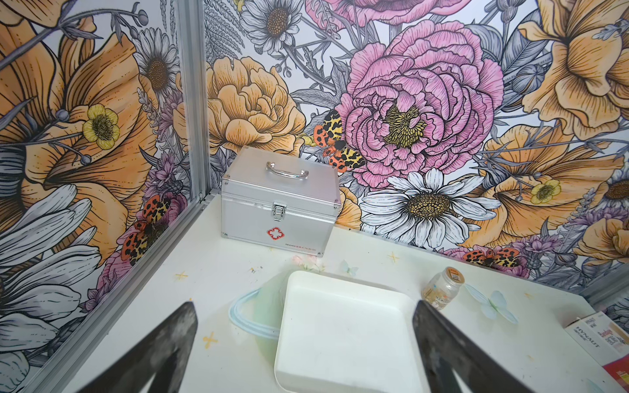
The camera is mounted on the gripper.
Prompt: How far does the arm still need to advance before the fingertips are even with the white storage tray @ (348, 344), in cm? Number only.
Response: 18.0

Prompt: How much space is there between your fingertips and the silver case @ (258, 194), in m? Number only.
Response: 0.381

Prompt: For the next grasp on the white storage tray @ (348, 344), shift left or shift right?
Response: right

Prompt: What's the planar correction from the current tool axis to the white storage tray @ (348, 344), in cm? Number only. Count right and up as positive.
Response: [7.4, -33.4]

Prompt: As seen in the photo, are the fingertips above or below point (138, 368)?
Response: above

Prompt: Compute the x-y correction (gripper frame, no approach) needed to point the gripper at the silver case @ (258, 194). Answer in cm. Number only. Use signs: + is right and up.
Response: [-10.2, -12.6]

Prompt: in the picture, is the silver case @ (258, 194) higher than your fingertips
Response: yes

